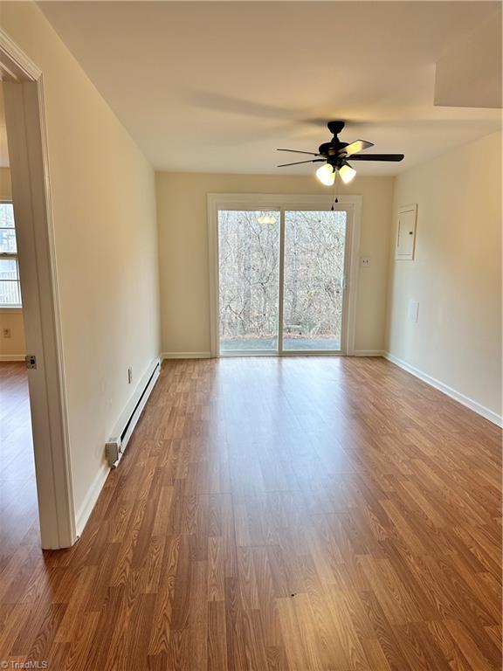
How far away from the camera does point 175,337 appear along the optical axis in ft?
17.5

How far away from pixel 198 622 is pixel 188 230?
4.45 m

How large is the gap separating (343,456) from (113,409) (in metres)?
1.70

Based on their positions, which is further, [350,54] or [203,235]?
[203,235]

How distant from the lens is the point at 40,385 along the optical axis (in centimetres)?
171

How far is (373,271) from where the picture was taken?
5371 millimetres

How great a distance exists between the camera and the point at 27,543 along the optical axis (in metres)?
1.88

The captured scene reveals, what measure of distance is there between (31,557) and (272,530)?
1158mm

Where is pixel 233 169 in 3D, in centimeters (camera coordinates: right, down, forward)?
(-22, -206, 472)

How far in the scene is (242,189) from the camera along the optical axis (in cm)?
505

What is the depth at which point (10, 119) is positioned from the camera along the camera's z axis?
5.02 feet

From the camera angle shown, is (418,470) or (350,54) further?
(418,470)

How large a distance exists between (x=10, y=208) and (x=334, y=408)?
4977mm

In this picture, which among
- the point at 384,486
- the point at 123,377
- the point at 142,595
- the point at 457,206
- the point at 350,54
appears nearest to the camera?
the point at 142,595

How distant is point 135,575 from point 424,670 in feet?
3.86

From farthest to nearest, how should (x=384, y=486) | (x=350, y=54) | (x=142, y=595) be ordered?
1. (x=384, y=486)
2. (x=350, y=54)
3. (x=142, y=595)

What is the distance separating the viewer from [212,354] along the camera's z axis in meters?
5.41

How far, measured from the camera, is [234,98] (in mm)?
2553

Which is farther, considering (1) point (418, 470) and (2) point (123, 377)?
(2) point (123, 377)

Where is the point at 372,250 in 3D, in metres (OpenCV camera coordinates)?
(1.69, -1.19, 5.32)

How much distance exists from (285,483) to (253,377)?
2.17 m

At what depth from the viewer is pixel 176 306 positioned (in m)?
5.26

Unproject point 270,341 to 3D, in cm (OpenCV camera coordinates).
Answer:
(27, 8, 550)
